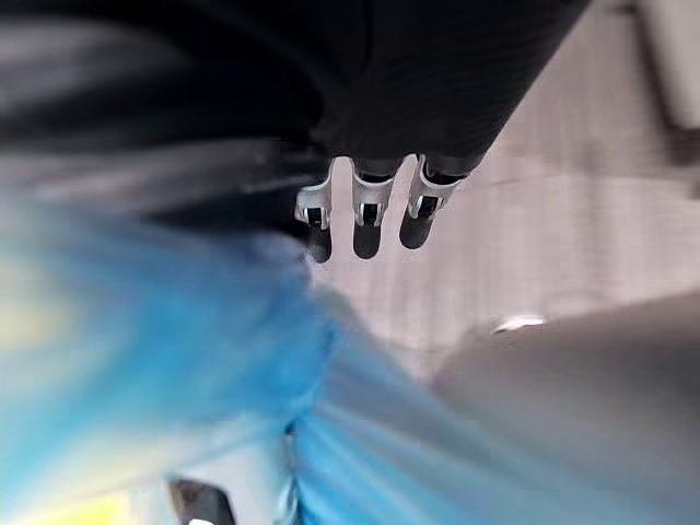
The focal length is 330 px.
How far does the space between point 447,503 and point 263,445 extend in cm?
6.4

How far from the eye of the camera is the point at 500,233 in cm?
58.9

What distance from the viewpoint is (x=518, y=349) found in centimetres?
18.3

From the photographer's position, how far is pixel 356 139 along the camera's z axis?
74mm

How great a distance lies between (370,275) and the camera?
647 mm

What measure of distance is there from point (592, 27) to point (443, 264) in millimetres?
575

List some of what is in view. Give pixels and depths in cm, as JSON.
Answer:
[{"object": "blue bag", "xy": [164, 360], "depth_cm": 5.4}]

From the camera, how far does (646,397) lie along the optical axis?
15.2 centimetres

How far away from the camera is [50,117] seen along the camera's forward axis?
38mm

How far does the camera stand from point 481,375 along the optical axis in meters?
0.16

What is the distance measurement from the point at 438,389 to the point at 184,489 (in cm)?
14.1

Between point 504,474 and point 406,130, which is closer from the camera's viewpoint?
point 406,130

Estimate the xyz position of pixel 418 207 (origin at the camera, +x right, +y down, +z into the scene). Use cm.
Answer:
(3.4, -3.0, 14.6)

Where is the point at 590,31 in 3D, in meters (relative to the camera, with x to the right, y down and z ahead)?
(0.500, -0.492, 0.651)

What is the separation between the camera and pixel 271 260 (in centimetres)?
6.3

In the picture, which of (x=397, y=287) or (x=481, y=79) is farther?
(x=397, y=287)

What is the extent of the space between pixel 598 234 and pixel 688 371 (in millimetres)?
470

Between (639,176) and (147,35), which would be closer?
(147,35)
